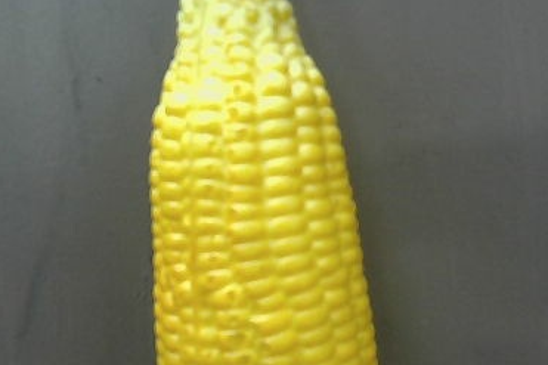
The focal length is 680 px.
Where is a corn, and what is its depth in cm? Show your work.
Position in the image: (263, 306)
Edge pixels: (153, 245), (357, 225)
Size in pixels = √((357 - 153)² + (245 - 225)²) = 205 px
Actual size ≈ 4.3 cm
Depth = focal length · actual size / size in pixels = 680 · 4.3 / 205 = 14.3 cm
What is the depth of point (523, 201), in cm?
16.7
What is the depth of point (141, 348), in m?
0.18
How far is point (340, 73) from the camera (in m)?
0.17
